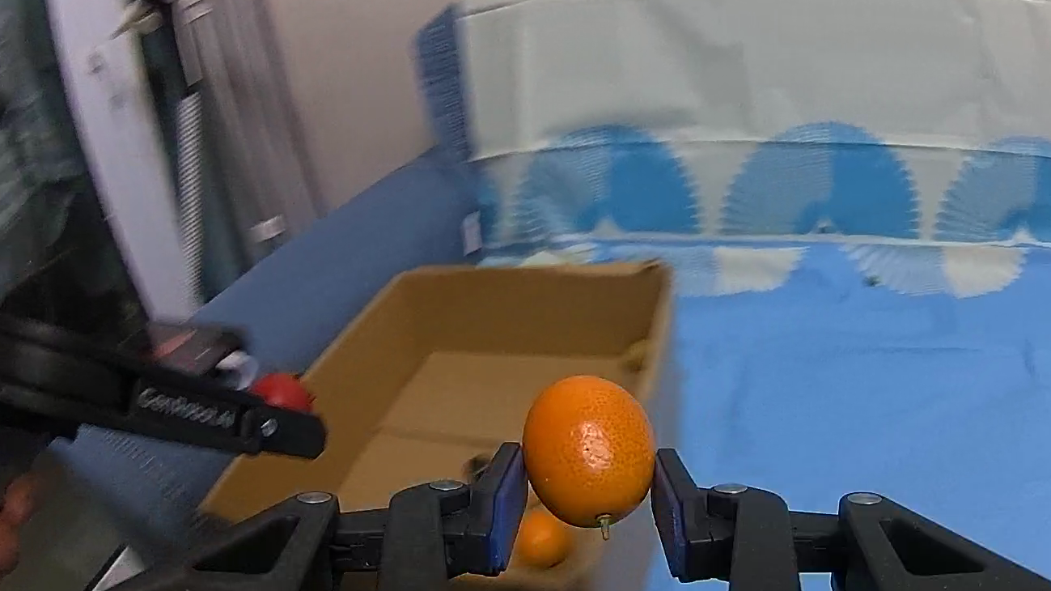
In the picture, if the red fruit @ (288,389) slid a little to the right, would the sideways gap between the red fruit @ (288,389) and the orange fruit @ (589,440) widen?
No.
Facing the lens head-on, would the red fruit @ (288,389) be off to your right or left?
Right.
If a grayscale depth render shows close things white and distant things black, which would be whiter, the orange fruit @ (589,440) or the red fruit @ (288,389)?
The orange fruit.
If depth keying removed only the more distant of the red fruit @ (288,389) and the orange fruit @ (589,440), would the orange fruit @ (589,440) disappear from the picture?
No.
